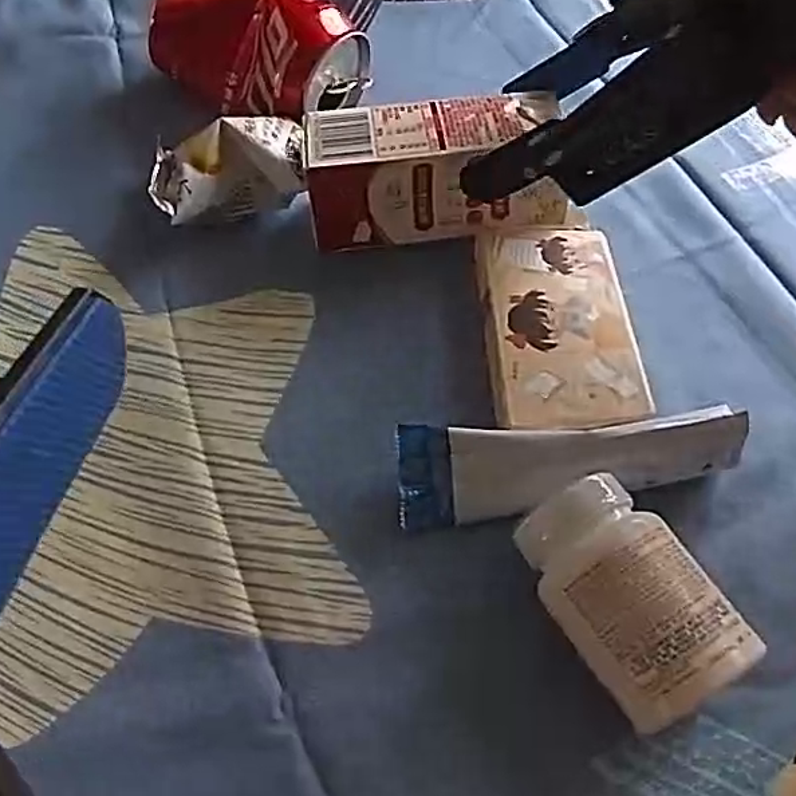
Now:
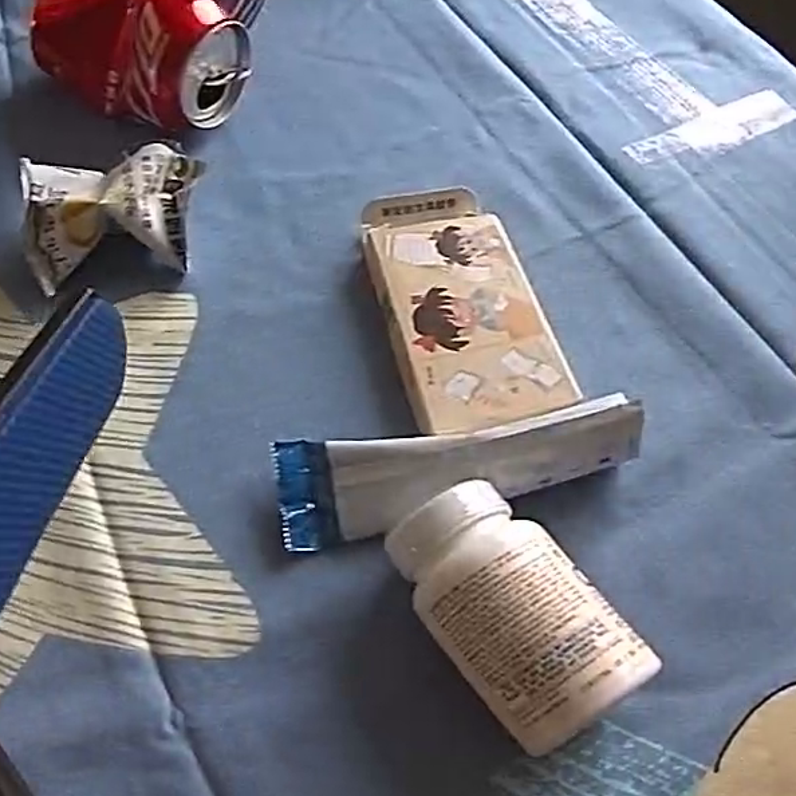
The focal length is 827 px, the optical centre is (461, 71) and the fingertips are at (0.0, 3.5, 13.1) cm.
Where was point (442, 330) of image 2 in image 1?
[534, 331]
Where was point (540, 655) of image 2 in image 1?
[674, 630]
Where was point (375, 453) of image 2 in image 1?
[495, 443]
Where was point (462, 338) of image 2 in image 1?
[552, 340]
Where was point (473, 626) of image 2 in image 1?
[609, 602]
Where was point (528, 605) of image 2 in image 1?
[663, 584]
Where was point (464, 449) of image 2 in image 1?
[580, 445]
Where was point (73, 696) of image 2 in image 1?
[178, 680]
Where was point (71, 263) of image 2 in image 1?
[186, 258]
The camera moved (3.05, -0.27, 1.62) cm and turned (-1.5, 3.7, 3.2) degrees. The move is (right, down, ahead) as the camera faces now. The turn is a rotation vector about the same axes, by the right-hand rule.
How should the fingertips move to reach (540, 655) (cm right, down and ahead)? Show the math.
In image 1: (674, 630)
Lens distortion: too large to triangulate
Estimated depth ≈ 18.0 cm
Right of the camera ≈ 2.1 cm
Down from the camera ≈ 15.7 cm
From the fingertips = (right, down, depth) - fingertips = (2.1, 15.7, 18.0) - (0.0, 3.5, 13.1) = (2.1, 12.2, 4.9) cm
Between the fingers? no
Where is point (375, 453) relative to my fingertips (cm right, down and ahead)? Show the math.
In image 1: (495, 443)
Lens distortion: too large to triangulate
Estimated depth ≈ 25.4 cm
Right of the camera ≈ -2.9 cm
Down from the camera ≈ 12.8 cm
From the fingertips = (right, down, depth) - fingertips = (-2.9, 12.8, 25.4) - (0.0, 3.5, 13.1) = (-2.9, 9.3, 12.3) cm
Between the fingers? no
